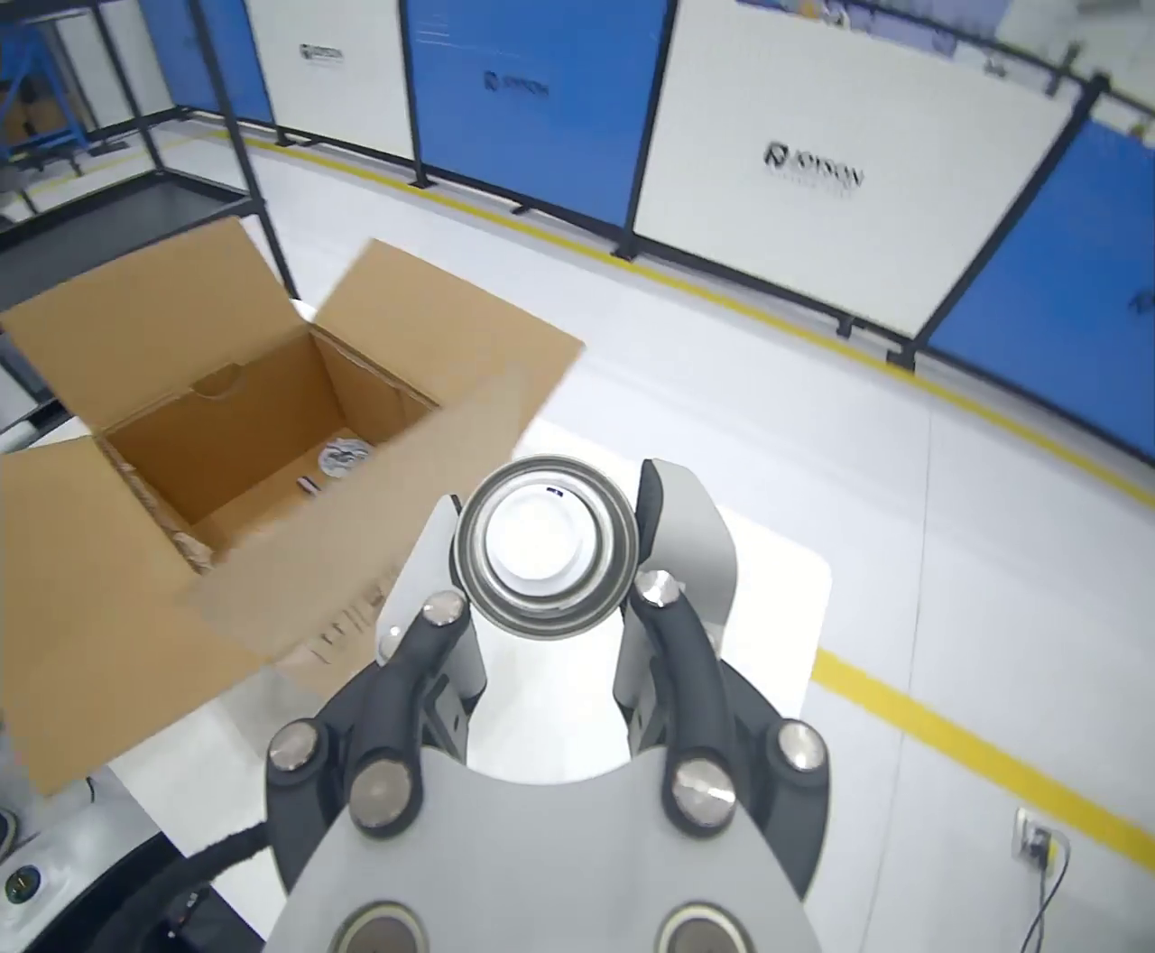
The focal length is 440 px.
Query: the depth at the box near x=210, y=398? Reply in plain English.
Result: Its depth is about 43.2 cm.
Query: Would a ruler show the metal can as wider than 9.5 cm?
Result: no
